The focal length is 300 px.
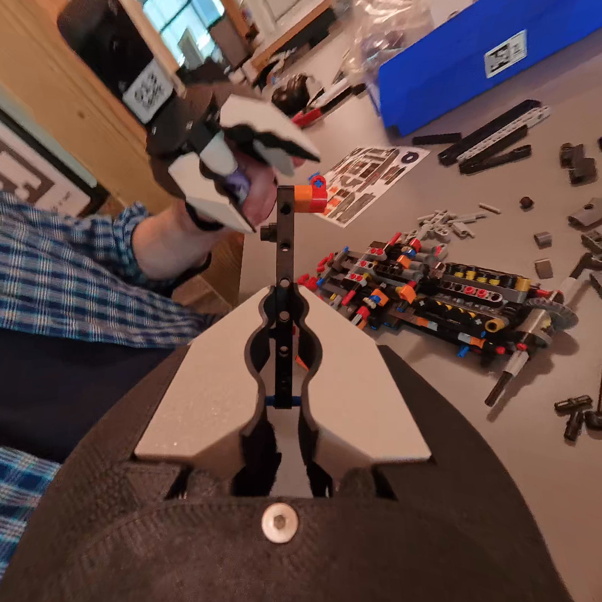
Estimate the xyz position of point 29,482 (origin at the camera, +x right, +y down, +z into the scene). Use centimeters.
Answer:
(-18.1, 12.1, 18.3)

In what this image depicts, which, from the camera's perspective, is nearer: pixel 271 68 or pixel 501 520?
pixel 501 520

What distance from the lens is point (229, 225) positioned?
0.676 feet

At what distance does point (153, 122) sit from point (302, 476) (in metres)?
0.318

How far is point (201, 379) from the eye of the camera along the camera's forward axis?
7.9 cm

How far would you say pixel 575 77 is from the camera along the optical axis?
36.0 centimetres

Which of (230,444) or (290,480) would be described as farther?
(290,480)

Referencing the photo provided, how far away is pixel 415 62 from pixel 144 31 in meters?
5.731

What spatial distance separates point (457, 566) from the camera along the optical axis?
44 millimetres

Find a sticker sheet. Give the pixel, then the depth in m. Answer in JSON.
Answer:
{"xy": [363, 183], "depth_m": 0.448}

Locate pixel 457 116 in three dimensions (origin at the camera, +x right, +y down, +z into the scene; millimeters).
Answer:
(210, -248, 434)

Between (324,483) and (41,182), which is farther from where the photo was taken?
(41,182)

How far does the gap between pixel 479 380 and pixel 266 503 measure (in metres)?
0.202

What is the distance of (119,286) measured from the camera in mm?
333

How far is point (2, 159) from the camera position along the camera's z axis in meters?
0.605

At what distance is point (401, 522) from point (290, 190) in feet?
0.412

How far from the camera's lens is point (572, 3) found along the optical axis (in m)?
0.372

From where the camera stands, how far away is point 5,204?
1.058 feet
